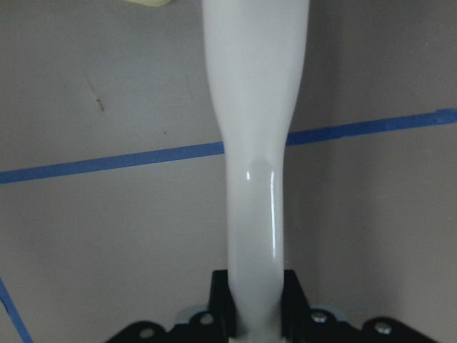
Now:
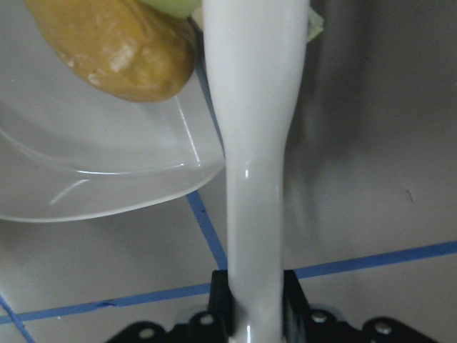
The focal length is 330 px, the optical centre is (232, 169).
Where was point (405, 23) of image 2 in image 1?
out of view
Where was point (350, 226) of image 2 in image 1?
[51, 130]
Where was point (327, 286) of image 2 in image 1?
[38, 191]
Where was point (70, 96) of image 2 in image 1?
out of view
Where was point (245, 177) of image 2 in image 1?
moved
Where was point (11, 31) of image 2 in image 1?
out of view
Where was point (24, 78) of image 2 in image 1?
out of view
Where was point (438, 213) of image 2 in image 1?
[124, 125]
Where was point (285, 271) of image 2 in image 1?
on the gripper
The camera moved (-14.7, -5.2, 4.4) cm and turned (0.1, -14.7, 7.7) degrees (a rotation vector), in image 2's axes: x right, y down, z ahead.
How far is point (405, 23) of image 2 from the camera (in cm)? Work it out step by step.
In image 1: out of view, so can't triangulate
Estimated depth ≈ 16.9 cm
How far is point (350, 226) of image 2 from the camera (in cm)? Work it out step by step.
In image 1: (51, 130)
Lens distortion: small
Corrected for the turn = (51, 130) rotated by (-0.1, 14.7, -7.7) degrees = (146, 151)
Shift in x = 146 - 350 = -204 px
Pixels from centre = 146 - 232 = -86 px
Depth = (focal length * move right - pixels from centre * move ahead) / shift = (330 * (-14.7) - (-86) * 4.4) / (-204) = (-4851 - (-378.4)) / (-204) = -4472.6 / (-204) = 21.9 cm
